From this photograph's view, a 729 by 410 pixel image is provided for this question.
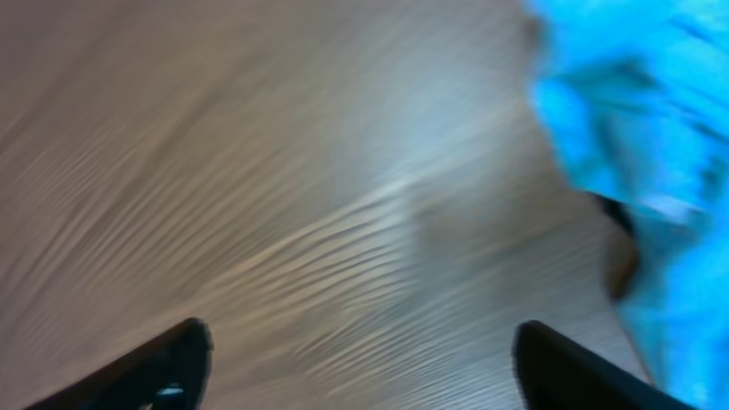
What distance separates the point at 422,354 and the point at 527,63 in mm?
186

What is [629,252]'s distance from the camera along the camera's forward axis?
0.196 meters

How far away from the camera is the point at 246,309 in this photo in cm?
27.8

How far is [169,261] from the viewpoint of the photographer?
0.296 metres

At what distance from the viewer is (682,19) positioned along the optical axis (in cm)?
17.1

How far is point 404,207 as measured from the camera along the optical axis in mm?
230

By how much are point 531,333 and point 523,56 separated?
0.164 m

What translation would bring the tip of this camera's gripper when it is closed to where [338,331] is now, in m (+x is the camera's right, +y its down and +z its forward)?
(-0.015, 0.054, 0.161)

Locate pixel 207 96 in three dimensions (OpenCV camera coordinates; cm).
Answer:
(-11.0, -7.7, 26.4)

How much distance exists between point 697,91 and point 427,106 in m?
0.128

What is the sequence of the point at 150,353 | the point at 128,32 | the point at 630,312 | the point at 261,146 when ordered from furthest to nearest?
the point at 128,32, the point at 261,146, the point at 630,312, the point at 150,353

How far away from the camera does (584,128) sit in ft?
0.618

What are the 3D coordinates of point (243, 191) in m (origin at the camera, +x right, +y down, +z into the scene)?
(-0.085, -0.008, 0.265)

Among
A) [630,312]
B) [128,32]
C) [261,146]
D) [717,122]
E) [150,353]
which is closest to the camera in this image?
[150,353]

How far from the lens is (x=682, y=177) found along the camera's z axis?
17.1cm

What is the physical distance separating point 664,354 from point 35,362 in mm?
519

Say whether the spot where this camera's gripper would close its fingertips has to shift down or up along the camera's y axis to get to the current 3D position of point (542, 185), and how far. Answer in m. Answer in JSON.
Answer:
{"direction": "up", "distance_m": 0.045}

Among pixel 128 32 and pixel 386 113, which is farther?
pixel 128 32

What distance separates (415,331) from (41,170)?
352 millimetres

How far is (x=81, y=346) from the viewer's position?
34.2cm

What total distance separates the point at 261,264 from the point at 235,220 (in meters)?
0.038

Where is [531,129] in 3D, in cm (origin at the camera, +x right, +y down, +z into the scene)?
(9.4, -4.1, 20.2)

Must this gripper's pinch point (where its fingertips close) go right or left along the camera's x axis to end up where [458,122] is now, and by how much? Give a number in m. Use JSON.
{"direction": "right", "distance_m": 0.057}

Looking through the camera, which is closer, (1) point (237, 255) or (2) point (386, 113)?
(2) point (386, 113)

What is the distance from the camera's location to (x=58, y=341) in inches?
13.83

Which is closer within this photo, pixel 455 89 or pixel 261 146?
pixel 455 89

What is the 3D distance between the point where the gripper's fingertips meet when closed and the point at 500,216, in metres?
0.146
